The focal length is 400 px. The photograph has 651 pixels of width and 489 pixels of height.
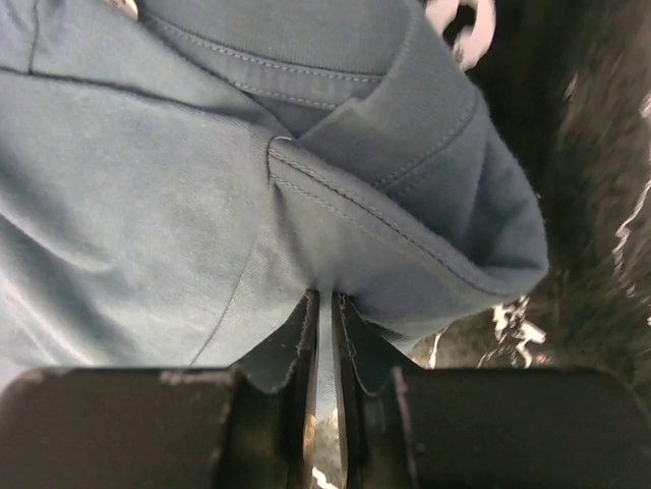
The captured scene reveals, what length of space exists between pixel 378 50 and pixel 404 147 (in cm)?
2.6

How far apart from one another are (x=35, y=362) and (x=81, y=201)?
0.120m

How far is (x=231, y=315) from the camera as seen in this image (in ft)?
0.536

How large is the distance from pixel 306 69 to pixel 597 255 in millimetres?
100

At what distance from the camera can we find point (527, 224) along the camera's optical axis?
113mm

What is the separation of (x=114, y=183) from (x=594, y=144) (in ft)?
0.513

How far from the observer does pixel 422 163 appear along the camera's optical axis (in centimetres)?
11.3

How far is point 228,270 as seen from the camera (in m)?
0.152

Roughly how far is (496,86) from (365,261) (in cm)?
6.2

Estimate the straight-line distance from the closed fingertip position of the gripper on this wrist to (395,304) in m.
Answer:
0.029

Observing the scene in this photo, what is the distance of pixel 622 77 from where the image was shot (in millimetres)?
94

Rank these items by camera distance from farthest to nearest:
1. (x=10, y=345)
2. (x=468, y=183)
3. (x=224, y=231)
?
(x=10, y=345) → (x=224, y=231) → (x=468, y=183)

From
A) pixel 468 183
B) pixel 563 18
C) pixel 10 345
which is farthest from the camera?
pixel 10 345

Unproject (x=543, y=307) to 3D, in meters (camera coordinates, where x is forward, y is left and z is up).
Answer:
(0.131, -0.071, -0.019)

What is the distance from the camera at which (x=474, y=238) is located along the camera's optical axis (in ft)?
0.399

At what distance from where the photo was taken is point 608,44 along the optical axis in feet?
0.299

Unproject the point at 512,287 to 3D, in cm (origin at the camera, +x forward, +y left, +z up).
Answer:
(11.5, -5.3, -1.1)

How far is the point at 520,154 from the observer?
0.109m

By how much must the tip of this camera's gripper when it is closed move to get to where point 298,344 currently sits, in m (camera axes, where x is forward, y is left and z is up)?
(-0.054, 0.006, -0.004)

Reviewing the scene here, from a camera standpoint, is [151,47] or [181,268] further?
[181,268]

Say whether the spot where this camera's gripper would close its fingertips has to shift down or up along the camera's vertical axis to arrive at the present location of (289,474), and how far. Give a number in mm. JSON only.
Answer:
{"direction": "down", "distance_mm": 22}

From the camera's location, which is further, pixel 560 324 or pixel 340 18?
pixel 560 324

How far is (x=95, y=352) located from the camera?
0.191 m

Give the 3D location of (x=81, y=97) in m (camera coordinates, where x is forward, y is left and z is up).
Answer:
(0.130, 0.082, 0.050)

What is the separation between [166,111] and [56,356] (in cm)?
15.6

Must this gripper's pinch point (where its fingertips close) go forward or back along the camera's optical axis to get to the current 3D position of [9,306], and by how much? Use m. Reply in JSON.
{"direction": "forward", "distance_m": 0.041}
